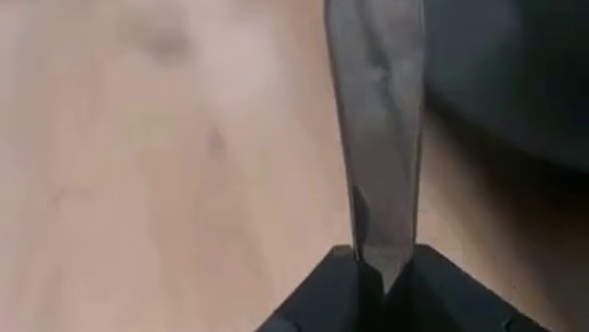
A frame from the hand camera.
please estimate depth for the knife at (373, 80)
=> approx. 9 cm
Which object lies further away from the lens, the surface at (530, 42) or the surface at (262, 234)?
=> the surface at (530, 42)
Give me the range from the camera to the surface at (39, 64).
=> approx. 35 cm
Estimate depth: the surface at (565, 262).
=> approx. 24 cm
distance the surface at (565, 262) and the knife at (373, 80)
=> approx. 20 cm
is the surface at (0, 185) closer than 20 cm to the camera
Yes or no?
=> no
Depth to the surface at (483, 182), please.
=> approx. 28 cm
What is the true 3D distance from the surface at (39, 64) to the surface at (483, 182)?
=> approx. 29 cm
